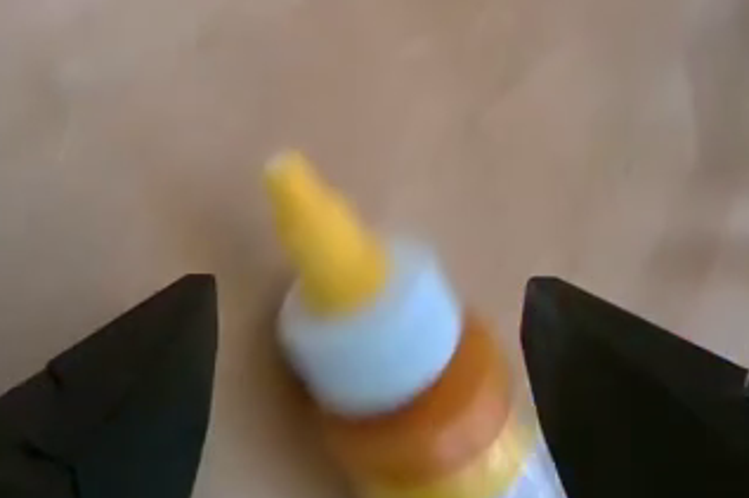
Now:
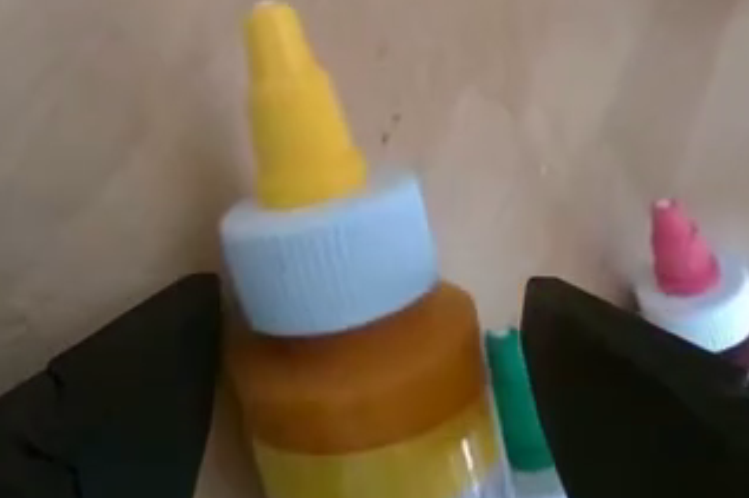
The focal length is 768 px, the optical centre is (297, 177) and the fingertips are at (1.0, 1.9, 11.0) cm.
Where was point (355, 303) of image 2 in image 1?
[405, 379]
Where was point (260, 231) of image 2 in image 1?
[319, 340]
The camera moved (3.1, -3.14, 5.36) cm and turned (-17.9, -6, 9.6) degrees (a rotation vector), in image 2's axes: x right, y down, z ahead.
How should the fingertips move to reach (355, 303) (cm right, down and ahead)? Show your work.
Same point in image 1: (405, 379)
Lens distortion: small
With the camera's turn undone = (405, 379) rotated by (17.9, 6, -9.6) degrees = (497, 110)
Shift in y = 110 - 303 = -193 px
Pixels from centre = 110 - 177 = -67 px
Depth = (focal length * move down - pixels from centre * move ahead) / shift = (768 * (-3.14) - (-67) * 5.36) / (-193) = (-2411.52 - (-359.12)) / (-193) = -2052.4 / (-193) = 10.6 cm
Right of the camera = (x - centre x) * depth / focal length = (355 - 297) * 10.6 / 768 = 0.8 cm
Down from the camera = (y - centre y) * depth / focal length = (303 - 177) * 10.6 / 768 = 1.7 cm
From the fingertips = (right, down, depth) - fingertips = (0.8, 1.7, 10.6) - (1.0, 1.9, 11.0) = (-0.2, -0.2, -0.4) cm
Would the fingertips close on that exact spot? yes
